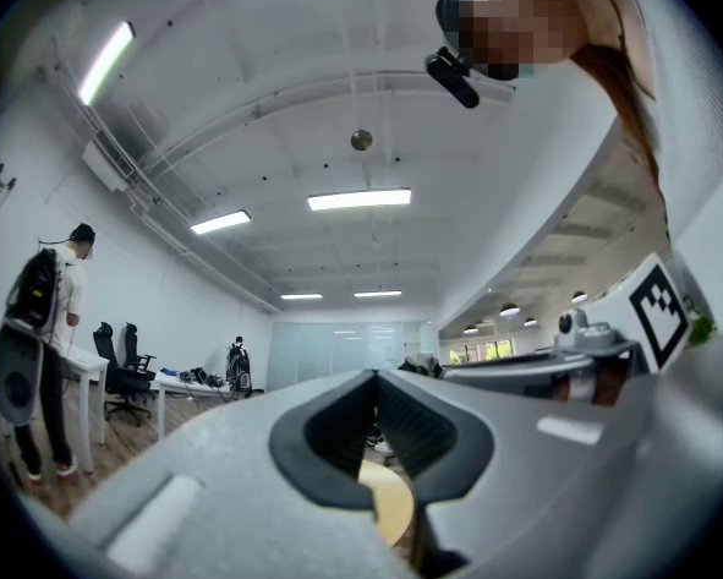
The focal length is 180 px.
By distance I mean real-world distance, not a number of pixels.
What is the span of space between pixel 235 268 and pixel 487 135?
16.852 ft

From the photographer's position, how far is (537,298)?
5.000 metres

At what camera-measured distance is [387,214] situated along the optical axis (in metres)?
2.982

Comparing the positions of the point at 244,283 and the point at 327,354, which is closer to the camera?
the point at 244,283

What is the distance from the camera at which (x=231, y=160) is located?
189.3 centimetres

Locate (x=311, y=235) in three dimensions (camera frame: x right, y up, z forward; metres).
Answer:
(-0.997, 1.060, 3.485)

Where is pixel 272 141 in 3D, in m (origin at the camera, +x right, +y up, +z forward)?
(-1.109, 1.787, 1.735)

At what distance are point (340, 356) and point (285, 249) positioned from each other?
2.909 meters

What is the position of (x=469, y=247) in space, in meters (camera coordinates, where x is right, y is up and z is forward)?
(1.875, 0.715, 2.870)

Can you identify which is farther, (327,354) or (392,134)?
(327,354)

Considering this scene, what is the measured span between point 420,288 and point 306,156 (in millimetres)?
4358

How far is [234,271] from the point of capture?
3710 millimetres

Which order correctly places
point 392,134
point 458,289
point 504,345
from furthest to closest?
1. point 504,345
2. point 458,289
3. point 392,134

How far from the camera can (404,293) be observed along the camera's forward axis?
5147 millimetres

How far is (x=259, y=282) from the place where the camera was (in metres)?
4.528

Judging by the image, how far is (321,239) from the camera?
3488 millimetres

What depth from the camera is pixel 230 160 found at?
6.211 feet

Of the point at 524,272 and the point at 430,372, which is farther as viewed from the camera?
the point at 524,272

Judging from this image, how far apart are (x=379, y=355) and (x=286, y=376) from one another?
2439mm

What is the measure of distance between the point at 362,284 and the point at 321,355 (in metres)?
2.218

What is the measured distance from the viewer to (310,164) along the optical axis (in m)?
2.099

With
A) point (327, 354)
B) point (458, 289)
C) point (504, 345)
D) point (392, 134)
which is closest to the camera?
point (392, 134)

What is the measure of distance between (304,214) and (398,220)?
166.6 cm
